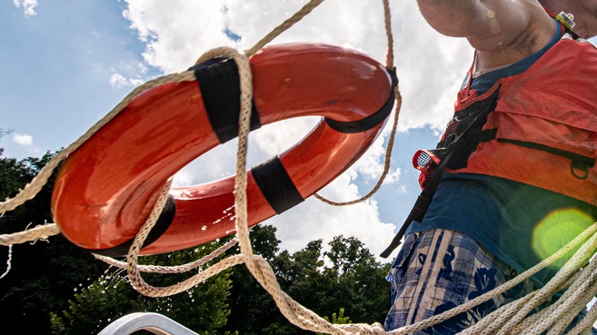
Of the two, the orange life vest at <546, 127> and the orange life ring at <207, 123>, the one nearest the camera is the orange life ring.
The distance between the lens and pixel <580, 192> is 1233 mm.
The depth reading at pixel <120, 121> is 979 mm.
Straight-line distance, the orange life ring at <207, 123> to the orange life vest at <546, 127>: 625 mm.
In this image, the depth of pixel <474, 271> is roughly 1146 mm.
